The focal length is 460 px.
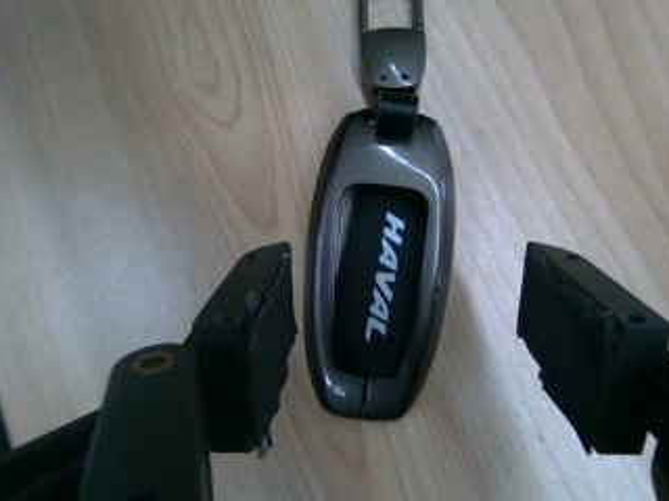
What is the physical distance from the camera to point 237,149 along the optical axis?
0.501ft

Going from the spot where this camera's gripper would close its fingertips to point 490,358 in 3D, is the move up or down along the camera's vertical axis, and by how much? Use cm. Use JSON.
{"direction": "down", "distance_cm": 2.7}

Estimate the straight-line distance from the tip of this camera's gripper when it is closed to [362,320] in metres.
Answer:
0.024

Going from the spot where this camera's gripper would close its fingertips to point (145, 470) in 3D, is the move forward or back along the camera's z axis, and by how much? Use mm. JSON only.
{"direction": "back", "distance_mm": 60}

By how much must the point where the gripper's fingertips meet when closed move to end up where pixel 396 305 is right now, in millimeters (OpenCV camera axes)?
(0, 9, 18)

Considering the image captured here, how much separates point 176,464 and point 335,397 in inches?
3.14

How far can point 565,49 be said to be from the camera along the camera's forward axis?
145 mm

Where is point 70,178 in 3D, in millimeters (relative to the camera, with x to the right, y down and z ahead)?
(-88, -24, 158)

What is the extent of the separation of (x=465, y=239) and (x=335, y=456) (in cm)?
7.8

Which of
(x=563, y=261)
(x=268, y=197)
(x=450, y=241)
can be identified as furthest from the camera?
(x=268, y=197)

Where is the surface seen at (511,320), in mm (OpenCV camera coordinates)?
(55, 22, 137)

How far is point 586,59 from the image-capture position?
0.471ft

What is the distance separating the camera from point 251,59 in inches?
6.13

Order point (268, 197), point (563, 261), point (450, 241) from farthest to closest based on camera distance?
point (268, 197) > point (450, 241) > point (563, 261)

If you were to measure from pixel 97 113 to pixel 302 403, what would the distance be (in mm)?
119

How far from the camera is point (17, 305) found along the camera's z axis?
155 millimetres

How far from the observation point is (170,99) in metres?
0.157

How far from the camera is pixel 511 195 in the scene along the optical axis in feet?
0.464

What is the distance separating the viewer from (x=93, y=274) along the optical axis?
0.504 ft

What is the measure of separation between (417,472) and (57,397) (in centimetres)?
11.5

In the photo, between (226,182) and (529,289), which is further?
(226,182)

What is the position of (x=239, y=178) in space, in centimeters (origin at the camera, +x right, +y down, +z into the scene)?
(-3.1, -2.4, 15.2)

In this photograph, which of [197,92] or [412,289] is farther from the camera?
[197,92]

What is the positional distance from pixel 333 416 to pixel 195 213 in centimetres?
7.8

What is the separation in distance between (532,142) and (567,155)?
0.012m

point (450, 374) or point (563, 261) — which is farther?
point (450, 374)

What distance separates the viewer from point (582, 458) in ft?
0.430
